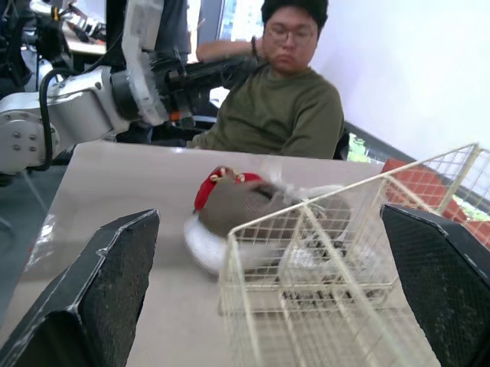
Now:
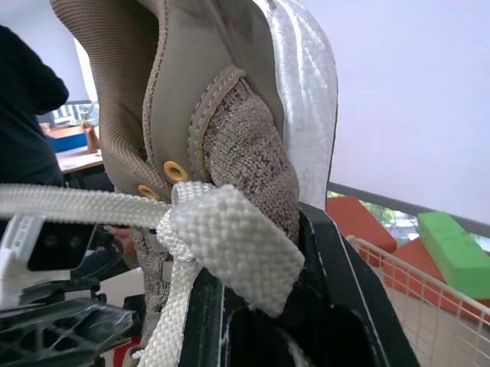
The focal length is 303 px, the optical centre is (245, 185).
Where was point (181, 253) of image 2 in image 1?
moved
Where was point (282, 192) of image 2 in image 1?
moved
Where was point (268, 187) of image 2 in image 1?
moved
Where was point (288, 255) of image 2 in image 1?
moved
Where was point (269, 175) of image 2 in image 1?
moved
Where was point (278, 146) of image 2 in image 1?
moved
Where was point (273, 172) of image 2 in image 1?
moved
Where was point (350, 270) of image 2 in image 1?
on the gripper
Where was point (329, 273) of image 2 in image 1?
on the gripper
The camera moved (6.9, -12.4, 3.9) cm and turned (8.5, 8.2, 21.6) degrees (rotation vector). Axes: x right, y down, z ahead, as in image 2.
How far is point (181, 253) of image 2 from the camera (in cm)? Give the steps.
In image 1: it moved, so can't triangulate
Depth by eye ≈ 6.7 cm
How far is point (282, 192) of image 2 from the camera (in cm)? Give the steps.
In image 1: it moved, so can't triangulate
Depth by eye ≈ 6.7 cm
